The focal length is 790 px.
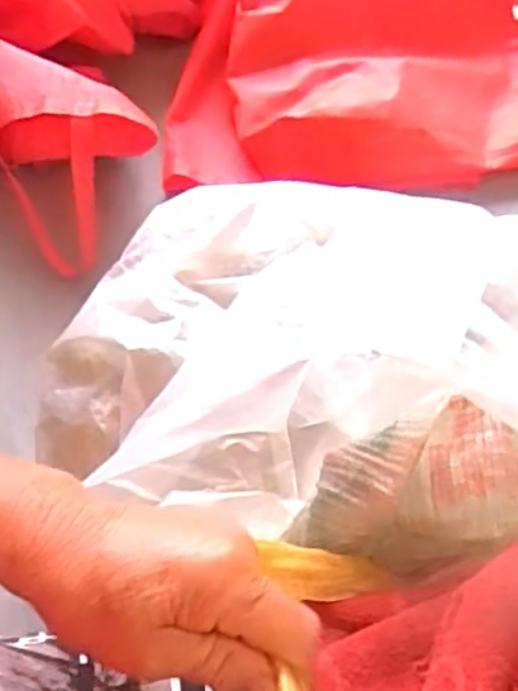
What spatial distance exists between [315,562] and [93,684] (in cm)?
13.1

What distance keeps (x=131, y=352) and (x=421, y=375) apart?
0.748ft

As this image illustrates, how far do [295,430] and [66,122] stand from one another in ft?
1.50

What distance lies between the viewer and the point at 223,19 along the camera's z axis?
1.08 m

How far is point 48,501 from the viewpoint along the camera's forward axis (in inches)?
12.09

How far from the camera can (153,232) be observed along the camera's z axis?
2.334 feet

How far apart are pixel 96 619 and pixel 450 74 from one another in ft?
3.02

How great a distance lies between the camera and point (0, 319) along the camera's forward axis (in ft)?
2.91

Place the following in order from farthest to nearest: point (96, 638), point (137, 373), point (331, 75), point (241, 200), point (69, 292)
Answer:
point (331, 75), point (69, 292), point (241, 200), point (137, 373), point (96, 638)

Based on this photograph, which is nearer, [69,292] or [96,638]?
[96,638]

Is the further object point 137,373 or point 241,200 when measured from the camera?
point 241,200

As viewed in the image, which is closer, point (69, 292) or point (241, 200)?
point (241, 200)

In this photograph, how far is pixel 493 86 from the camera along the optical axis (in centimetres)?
103.0

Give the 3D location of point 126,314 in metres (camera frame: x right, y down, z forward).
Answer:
(-0.103, -0.023, 0.611)

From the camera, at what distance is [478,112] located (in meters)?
1.00

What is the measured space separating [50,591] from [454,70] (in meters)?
0.93

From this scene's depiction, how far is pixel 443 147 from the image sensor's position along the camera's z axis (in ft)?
3.09

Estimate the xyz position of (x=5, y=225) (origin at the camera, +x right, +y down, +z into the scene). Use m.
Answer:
(-0.310, -0.145, 0.971)

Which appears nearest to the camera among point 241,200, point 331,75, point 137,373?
point 137,373

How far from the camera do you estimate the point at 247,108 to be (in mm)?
999

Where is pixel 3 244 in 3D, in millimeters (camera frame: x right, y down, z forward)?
(-308, -119, 951)

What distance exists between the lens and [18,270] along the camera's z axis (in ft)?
3.02

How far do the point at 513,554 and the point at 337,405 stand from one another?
0.15 m
